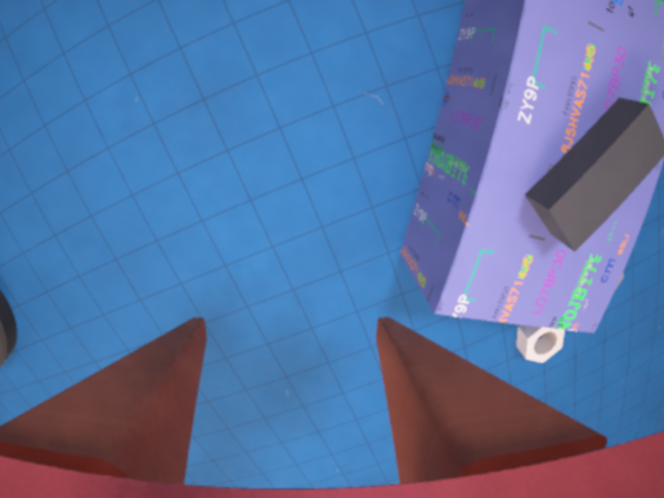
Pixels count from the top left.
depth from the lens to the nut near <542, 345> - 30.6 centimeters.
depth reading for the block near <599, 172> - 16.2 centimeters.
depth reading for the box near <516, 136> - 17.4 centimeters.
